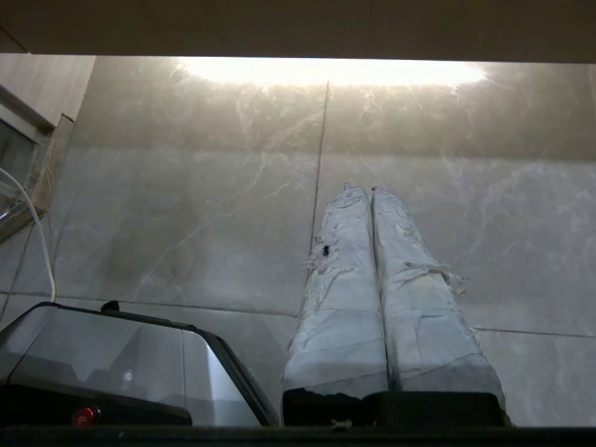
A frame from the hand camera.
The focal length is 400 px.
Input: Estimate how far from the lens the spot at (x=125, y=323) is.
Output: ~52 centimetres
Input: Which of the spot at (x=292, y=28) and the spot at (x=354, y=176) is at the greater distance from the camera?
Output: The spot at (x=354, y=176)
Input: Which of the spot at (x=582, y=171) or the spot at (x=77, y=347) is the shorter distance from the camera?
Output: The spot at (x=77, y=347)
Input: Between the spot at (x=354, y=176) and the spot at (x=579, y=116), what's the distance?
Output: ~48 centimetres
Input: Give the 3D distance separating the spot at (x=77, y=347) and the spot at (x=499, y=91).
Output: ~88 centimetres
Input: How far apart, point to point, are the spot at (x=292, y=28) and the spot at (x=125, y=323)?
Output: ~47 centimetres
